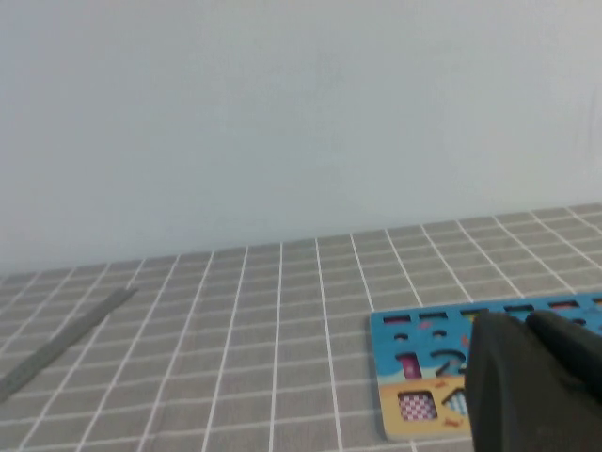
Q1. What depth does the camera see the plain pale wall at <281, 113> at? Use mm.
A1. 727

Q2. Is the point at <120, 49> or the point at <59, 435> the nearer one?
A2. point at <59, 435>

Q3. camera to the point at <133, 365> longer than camera to the point at <497, 185>? (Y/N)
A3. N.

Q4. Is the point at <48, 259> more remote from the camera than the point at <209, 31>? (Y/N)
A4. Y.

Q5. Depth reading at the point at <160, 49>? Use mm.
A5. 697

Q6. The point at <497, 185> to the plain pale wall at <281, 113>, how far? Use mm.
A6. 301

Q7. I need the actual distance from the point at <120, 49> to the point at <133, 365>, not the on-screen one. Use mm.
A7. 386

